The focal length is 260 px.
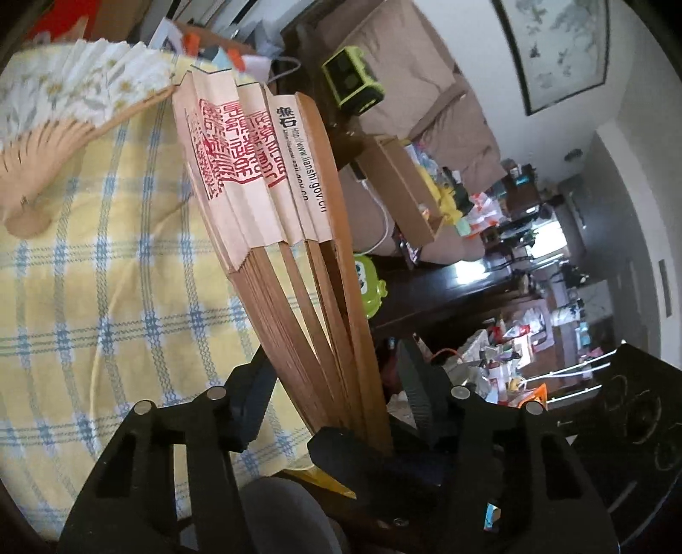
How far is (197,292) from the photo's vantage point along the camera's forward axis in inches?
5.74

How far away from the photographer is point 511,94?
3.738 ft

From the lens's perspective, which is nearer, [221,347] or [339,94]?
[221,347]

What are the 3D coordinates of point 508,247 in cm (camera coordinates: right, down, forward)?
(272.0, -43.3, 355.7)

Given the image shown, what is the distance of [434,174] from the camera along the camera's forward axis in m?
0.97

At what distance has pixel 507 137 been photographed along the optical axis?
5.358 ft

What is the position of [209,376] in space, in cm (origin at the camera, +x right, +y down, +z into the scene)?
(-7.6, 6.0, 13.3)

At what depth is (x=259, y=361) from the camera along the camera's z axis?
9.5 cm

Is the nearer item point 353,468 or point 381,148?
point 353,468

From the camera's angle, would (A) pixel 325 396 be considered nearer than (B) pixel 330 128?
Yes

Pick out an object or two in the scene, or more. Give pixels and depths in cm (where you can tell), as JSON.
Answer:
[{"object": "white floral fan", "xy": [81, 94]}, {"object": "brown bamboo folding fan", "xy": [273, 179]}, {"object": "yellow checked tablecloth", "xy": [107, 298]}, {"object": "green toy", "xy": [371, 290], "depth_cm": 75.2}]

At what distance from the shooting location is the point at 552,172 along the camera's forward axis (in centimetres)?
236.1

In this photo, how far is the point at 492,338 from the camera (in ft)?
4.43

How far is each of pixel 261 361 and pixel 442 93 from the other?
4.108ft

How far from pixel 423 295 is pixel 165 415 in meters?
1.73

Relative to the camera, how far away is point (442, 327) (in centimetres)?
173.4

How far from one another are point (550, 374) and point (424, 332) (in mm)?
1304

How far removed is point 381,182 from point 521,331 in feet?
4.29
